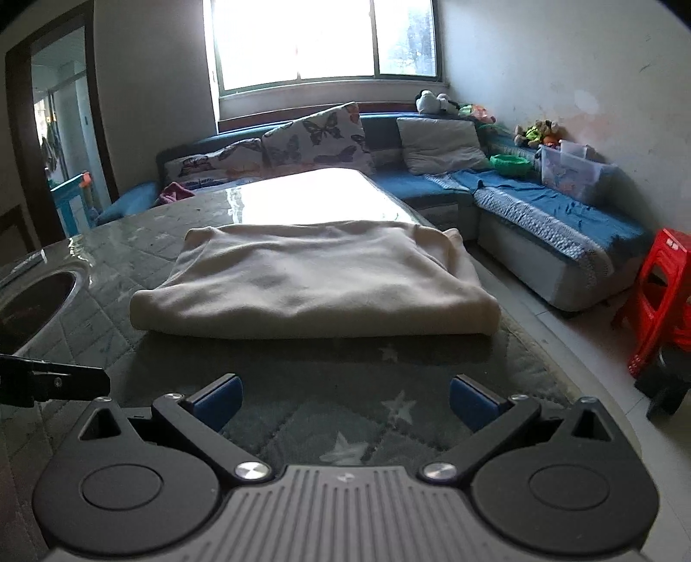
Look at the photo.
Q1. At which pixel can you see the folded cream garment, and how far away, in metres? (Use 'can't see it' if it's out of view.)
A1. (x=319, y=281), 0.23 metres

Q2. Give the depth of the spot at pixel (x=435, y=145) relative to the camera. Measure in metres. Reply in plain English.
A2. It's about 1.89 metres away.

